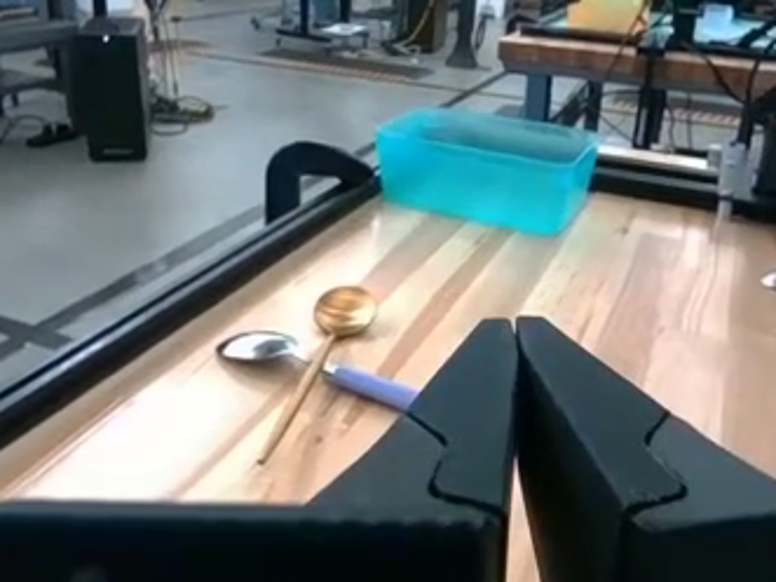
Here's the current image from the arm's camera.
Am I, at my fingertips, closer than 20 centimetres to the gold spoon near (343, 308)? No.
